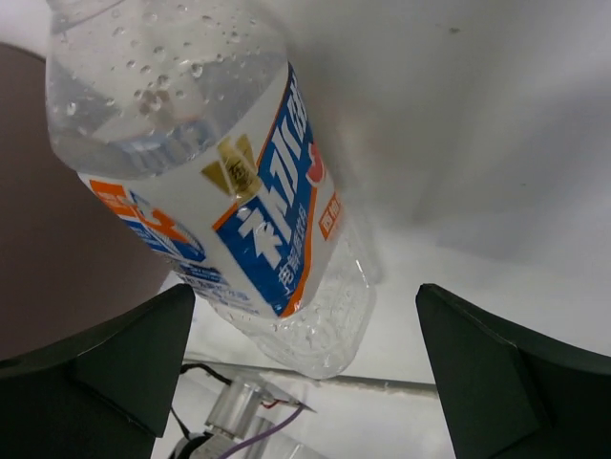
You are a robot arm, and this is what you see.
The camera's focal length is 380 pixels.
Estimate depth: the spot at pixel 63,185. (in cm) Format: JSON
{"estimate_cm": 16.6}
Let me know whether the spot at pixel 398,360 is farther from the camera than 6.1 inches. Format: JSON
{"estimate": true}
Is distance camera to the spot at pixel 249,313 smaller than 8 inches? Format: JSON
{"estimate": true}
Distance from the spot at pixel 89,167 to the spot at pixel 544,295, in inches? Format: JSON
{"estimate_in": 7.0}
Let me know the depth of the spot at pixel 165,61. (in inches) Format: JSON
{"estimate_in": 3.4}
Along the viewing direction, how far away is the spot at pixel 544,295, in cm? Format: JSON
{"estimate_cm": 16.3}
